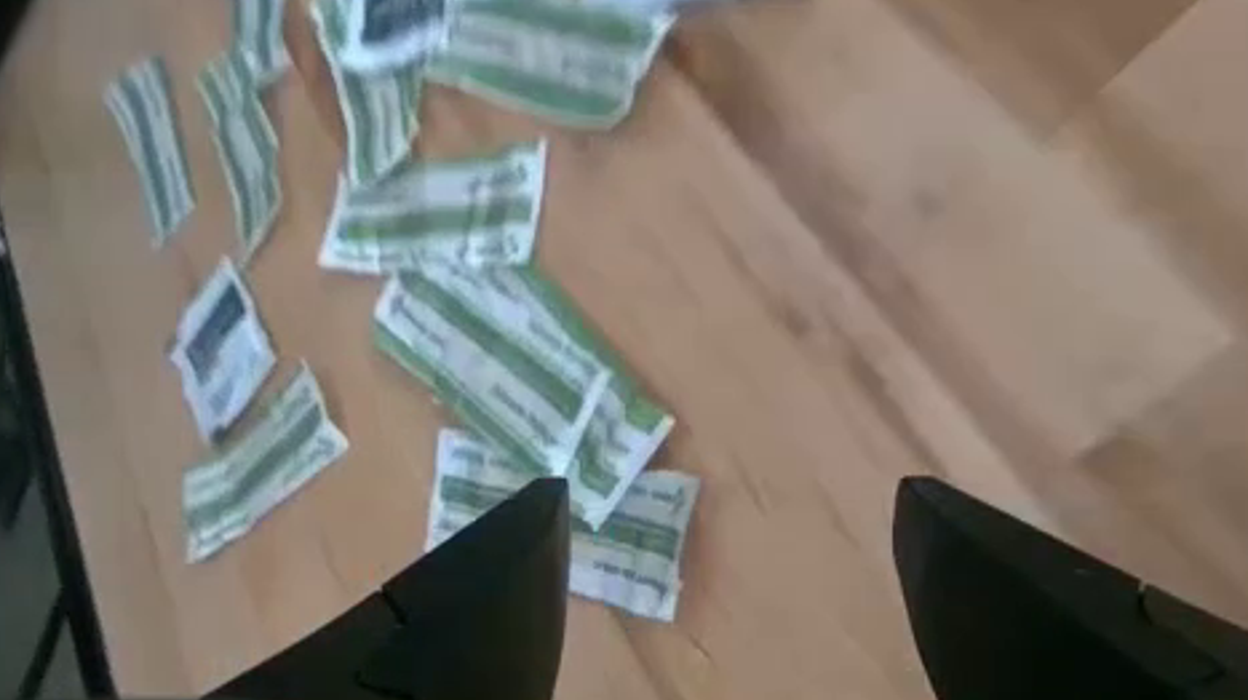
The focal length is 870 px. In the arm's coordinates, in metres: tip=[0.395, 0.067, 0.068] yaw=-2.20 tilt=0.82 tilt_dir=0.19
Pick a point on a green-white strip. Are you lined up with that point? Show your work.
Green-white strip: pixel (626, 557)
Going straight down, the gripper lands at: (947, 508)
Offset right in the image ≈ -0.074 m
Offset up in the image ≈ -0.012 m
Image right, in the arm's axes = (cos(yaw), sin(yaw)) = (cos(-2.20), sin(-2.20)) = (-0.589, -0.808)
Image up, in the arm's axes = (-sin(yaw), cos(yaw)) = (0.808, -0.589)
Move = offset right × image right + offset up × image up = -0.074 × (-0.589, -0.808) + (-0.012) × (0.808, -0.589) = (0.034, 0.067) m
Goal = tip + move = (0.395, 0.067) + (0.034, 0.067) = (0.429, 0.134) m
Length of the move = √(0.034² + 0.067²) = 0.075 m
Lined up (within 0.02 m)? 0.075 ≥ 0.02, so no
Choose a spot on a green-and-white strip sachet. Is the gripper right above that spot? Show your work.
Green-and-white strip sachet: pixel (140, 94)
Going straight down, the gripper lands at: (947, 508)
Offset right in the image ≈ -0.330 m
Offset up in the image ≈ 0.171 m
Image right, in the arm's axes = (cos(yaw), sin(yaw)) = (cos(-2.20), sin(-2.20)) = (-0.589, -0.808)
Image up, in the arm's axes = (-sin(yaw), cos(yaw)) = (0.808, -0.589)
Move = offset right × image right + offset up × image up = -0.330 × (-0.589, -0.808) + 0.171 × (0.808, -0.589) = (0.333, 0.166) m
Goal = tip + move = (0.395, 0.067) + (0.333, 0.166) = (0.728, 0.233) m
Length of the move = √(0.333² + 0.166²) = 0.372 m
Lined up (within 0.02 m)? 0.372 ≥ 0.02, so no
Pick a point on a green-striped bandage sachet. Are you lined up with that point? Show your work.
Green-striped bandage sachet: pixel (292, 442)
Going straight down, the gripper lands at: (947, 508)
Offset right in the image ≈ -0.209 m
Offset up in the image ≈ 0.019 m
Image right, in the arm's axes = (cos(yaw), sin(yaw)) = (cos(-2.20), sin(-2.20)) = (-0.589, -0.808)
Image up, in the arm's axes = (-sin(yaw), cos(yaw)) = (0.808, -0.589)
Move = offset right × image right + offset up × image up = -0.209 × (-0.589, -0.808) + 0.019 × (0.808, -0.589) = (0.138, 0.158) m
Goal = tip + move = (0.395, 0.067) + (0.138, 0.158) = (0.533, 0.225) m
Length of the move = √(0.138² + 0.158²) = 0.210 m
Lined up (within 0.02 m)? 0.210 ≥ 0.02, so no
